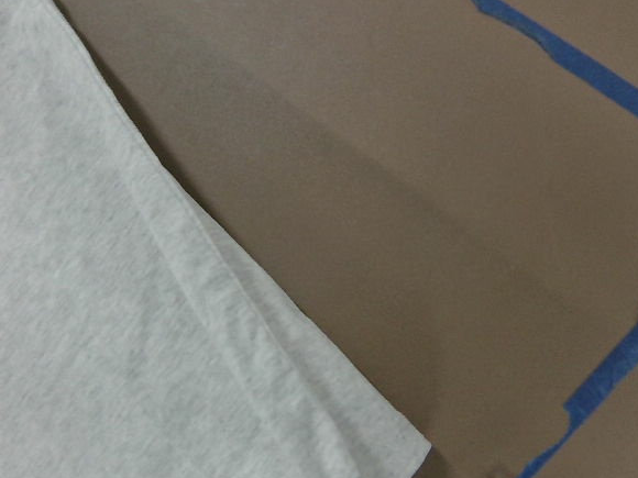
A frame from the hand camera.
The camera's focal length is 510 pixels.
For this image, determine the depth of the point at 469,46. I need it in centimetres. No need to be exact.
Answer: 24 centimetres
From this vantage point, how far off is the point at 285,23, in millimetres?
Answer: 260 millimetres
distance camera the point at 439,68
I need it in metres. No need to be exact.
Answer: 0.24 metres
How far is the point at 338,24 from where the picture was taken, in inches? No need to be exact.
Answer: 10 inches
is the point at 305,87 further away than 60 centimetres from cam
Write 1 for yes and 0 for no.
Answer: 0
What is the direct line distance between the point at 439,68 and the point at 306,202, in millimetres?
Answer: 89 millimetres
